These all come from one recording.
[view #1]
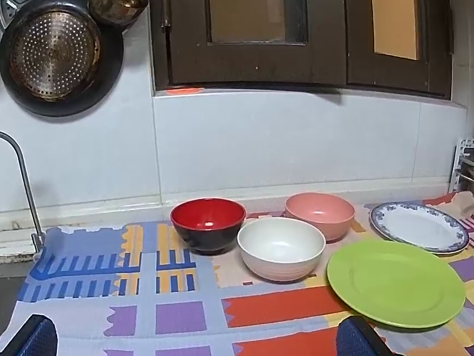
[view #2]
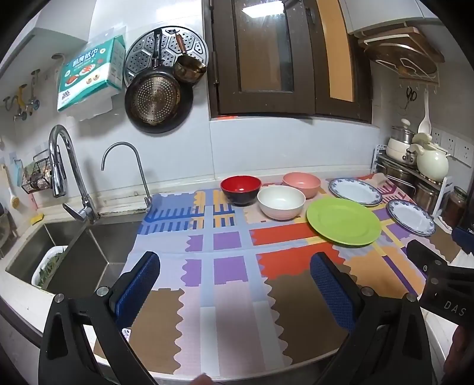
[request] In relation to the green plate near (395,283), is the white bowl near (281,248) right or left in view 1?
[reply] Left
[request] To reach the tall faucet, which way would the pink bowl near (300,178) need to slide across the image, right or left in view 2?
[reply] Left
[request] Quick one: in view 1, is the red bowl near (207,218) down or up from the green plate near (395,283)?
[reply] Up
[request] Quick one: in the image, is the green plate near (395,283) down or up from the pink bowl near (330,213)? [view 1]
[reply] Down
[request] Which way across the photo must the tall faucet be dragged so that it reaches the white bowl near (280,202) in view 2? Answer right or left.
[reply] Right
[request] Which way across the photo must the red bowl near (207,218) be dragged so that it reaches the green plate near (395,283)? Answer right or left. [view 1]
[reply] Right
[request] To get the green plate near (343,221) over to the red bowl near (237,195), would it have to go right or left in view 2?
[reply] Left
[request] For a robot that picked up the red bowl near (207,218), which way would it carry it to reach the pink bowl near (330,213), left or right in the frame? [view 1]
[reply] Right
